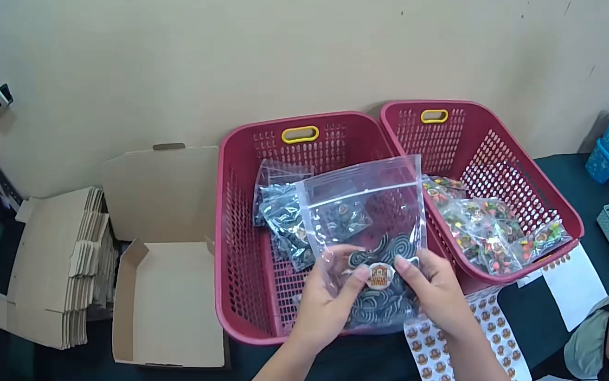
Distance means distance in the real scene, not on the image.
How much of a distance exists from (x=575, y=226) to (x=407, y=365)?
579 mm

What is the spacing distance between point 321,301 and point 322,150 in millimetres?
590

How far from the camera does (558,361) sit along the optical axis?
0.491 metres

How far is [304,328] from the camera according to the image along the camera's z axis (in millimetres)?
297

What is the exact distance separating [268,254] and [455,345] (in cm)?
63.2

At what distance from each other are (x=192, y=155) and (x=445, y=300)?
0.749 metres

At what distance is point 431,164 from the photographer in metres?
0.931

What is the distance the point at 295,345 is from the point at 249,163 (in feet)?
1.922

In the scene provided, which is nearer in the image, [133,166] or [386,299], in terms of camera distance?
[386,299]

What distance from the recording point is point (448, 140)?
857mm

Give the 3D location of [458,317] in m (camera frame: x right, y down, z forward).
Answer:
(0.173, 0.147, 0.267)

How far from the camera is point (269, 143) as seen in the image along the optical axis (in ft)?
2.606

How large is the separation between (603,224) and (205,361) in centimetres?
163.1

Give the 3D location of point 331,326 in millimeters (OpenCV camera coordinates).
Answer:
(27, 153, 293)

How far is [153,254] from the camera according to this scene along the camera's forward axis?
0.785 m

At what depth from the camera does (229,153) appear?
714 mm

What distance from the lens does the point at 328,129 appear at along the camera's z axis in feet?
2.611

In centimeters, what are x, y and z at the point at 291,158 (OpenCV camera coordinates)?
(-4.0, -9.5, 83.7)

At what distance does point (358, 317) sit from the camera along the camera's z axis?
0.325m
